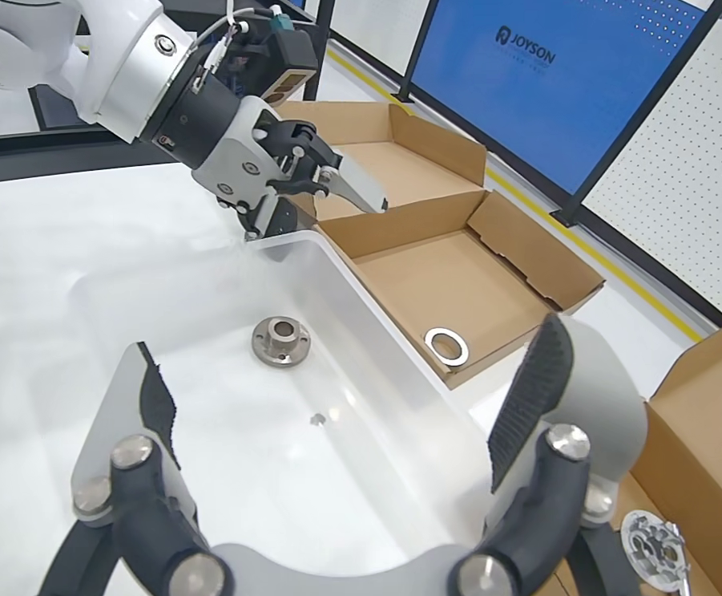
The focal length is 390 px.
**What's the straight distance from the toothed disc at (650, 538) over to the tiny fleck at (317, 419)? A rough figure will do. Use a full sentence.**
The real-world distance between the toothed disc at (650, 538) and the tiny fleck at (317, 419) is approximately 0.27 m.

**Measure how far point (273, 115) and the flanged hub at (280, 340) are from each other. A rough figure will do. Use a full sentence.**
Measured point to point, point (273, 115) and the flanged hub at (280, 340) are 0.19 m apart.

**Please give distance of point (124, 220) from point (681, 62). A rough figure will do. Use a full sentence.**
Going straight from point (124, 220) to point (681, 62) covers 2.22 m.

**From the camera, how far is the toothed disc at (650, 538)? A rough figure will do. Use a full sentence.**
The distance from the camera to the toothed disc at (650, 538) comes out to 0.27 m.

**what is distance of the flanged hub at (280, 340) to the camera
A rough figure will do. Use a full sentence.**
Measured from the camera, the flanged hub at (280, 340) is 0.35 m away.

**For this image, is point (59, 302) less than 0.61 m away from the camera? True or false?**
True

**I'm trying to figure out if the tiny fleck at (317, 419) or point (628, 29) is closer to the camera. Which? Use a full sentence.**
The nearer to the camera, of the tiny fleck at (317, 419) and point (628, 29), is the tiny fleck at (317, 419).

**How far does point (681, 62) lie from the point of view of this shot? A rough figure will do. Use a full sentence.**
Measured from the camera, point (681, 62) is 1.56 m away.

